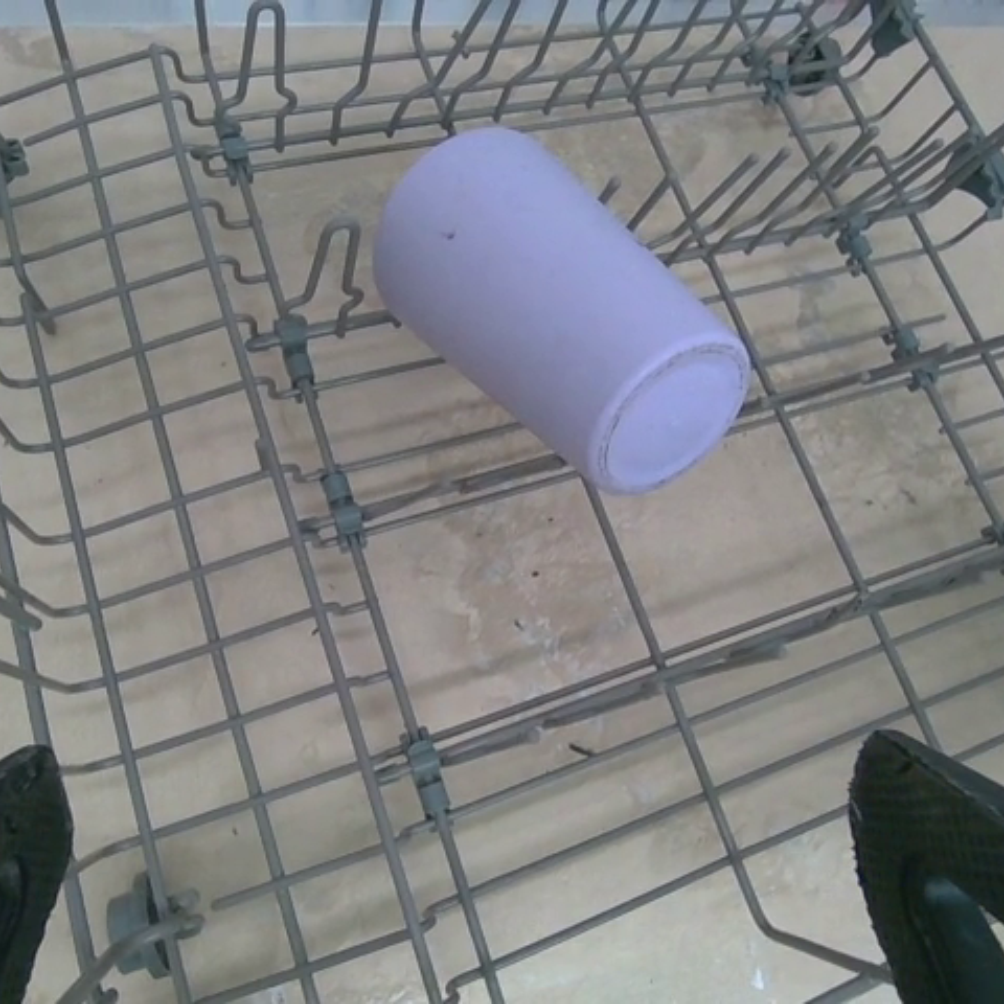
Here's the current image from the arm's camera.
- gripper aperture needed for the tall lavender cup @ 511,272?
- About 6.9 cm across.
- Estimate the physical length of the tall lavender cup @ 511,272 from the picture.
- About 14.3 cm, I think.
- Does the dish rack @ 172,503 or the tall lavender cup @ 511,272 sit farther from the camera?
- The dish rack.
